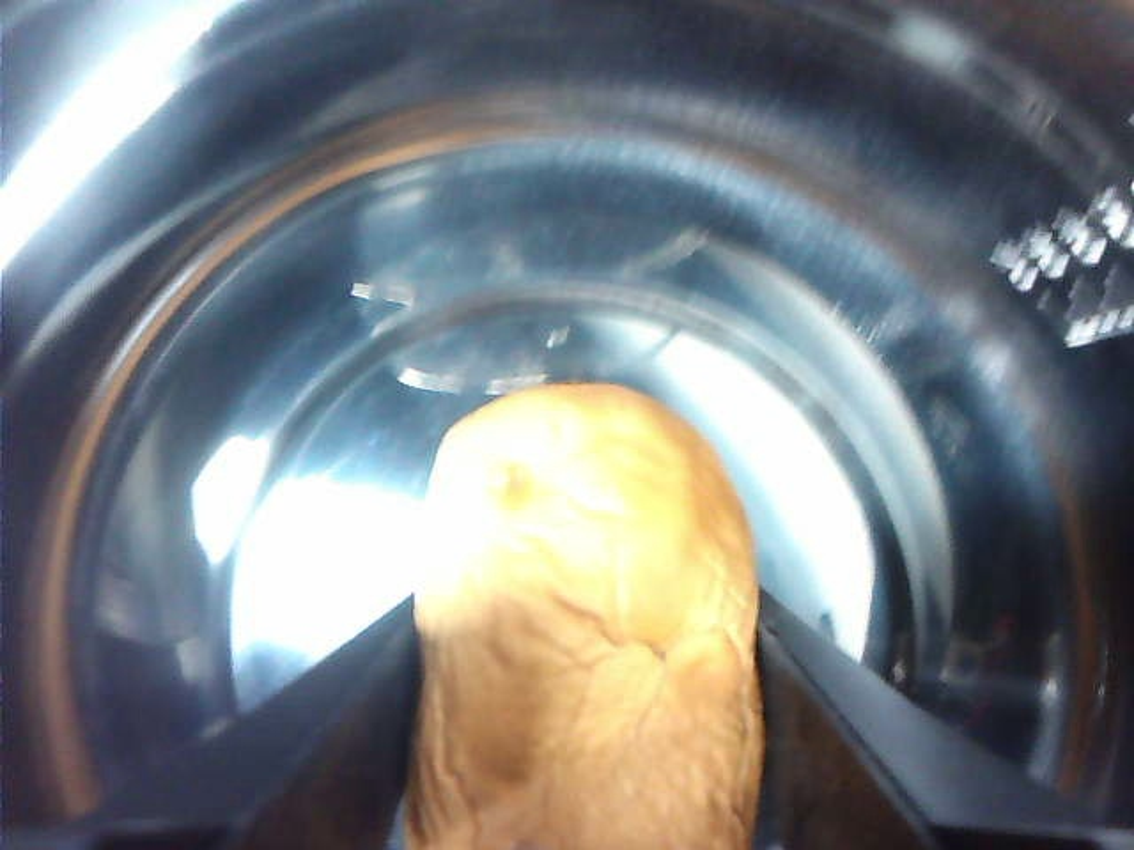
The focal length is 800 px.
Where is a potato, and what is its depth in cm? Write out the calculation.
Location: (585, 618)
Endpoints: (415, 616), (757, 616)
Size in pixels = 757 - 415 = 342 px
Real size: about 4.4 cm
Distance from the camera = focal length * real size / size in pixels = 800 * 4.4 / 342 = 10.3 cm
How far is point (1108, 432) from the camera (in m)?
0.114
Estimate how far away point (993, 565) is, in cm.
13.5
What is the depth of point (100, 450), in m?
0.132
